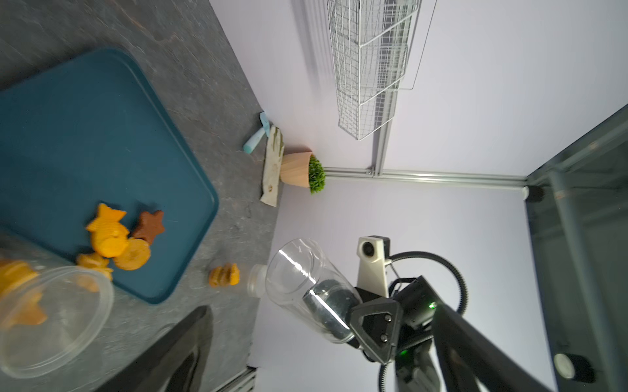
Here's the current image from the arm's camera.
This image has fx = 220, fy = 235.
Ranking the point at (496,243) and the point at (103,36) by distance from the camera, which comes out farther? the point at (496,243)
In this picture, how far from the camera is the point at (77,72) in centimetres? 24.3 cm
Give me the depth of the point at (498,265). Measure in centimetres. 76.1 cm
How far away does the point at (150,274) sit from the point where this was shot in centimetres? 34.4 cm
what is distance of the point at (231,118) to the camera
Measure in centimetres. 52.7 cm
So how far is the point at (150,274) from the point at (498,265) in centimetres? 98.9 cm
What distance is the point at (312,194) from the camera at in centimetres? 86.0 cm
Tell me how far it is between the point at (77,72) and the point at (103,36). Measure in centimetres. 5.8 cm
